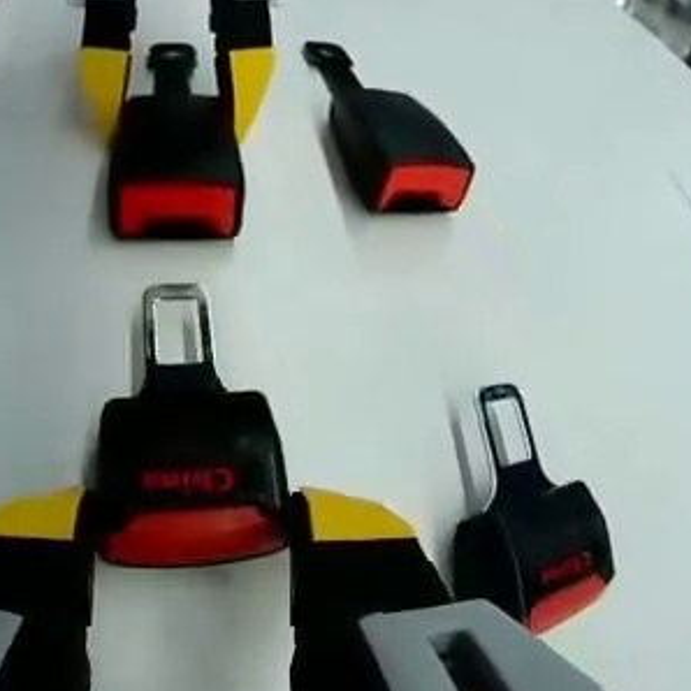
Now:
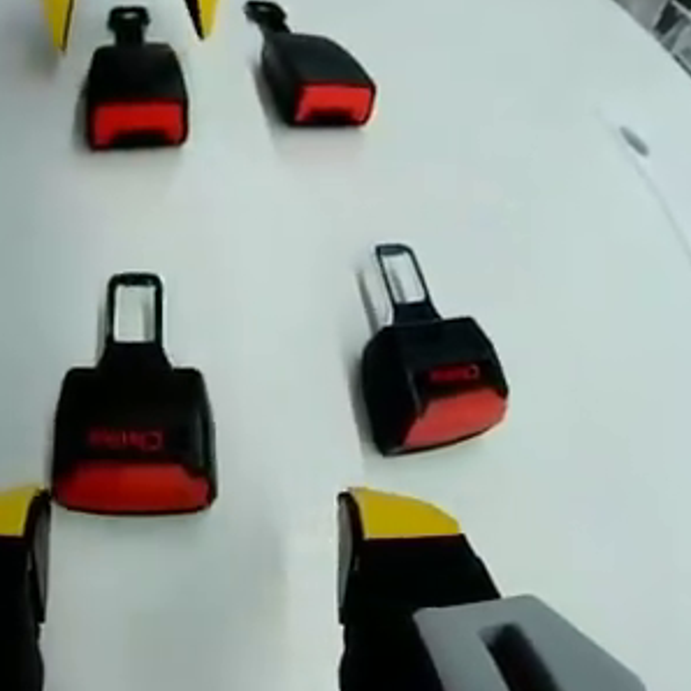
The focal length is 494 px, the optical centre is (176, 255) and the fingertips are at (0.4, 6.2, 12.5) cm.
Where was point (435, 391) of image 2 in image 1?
[544, 591]
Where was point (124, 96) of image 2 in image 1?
[162, 171]
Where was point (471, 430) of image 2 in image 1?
[570, 613]
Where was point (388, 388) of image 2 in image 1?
[487, 586]
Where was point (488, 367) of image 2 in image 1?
[598, 550]
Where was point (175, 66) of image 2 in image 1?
[228, 129]
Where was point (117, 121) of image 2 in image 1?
[152, 206]
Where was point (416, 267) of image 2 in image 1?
[523, 415]
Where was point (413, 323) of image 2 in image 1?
[520, 496]
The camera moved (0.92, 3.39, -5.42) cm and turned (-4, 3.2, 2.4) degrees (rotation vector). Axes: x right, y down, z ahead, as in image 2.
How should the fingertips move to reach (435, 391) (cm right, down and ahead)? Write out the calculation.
In image 1: (544, 591)
Lens distortion: too large to triangulate
Depth by eye ≈ 14.4 cm
Right of the camera ≈ 8.6 cm
Down from the camera ≈ 4.6 cm
From the fingertips = (right, down, depth) - fingertips = (8.6, 4.6, 14.4) - (0.4, 6.2, 12.5) = (8.2, -1.6, 1.9) cm
If I closed now, would that point be between the fingertips? no
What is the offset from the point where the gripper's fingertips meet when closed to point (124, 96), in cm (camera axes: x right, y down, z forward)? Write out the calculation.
In image 1: (162, 171)
Lens distortion: too large to triangulate
Depth by eye ≈ 22.8 cm
Right of the camera ≈ -2.5 cm
Down from the camera ≈ -7.7 cm
From the fingertips = (right, down, depth) - fingertips = (-2.5, -7.7, 22.8) - (0.4, 6.2, 12.5) = (-2.9, -13.9, 10.3) cm
If I closed now, would that point be between the fingertips? no
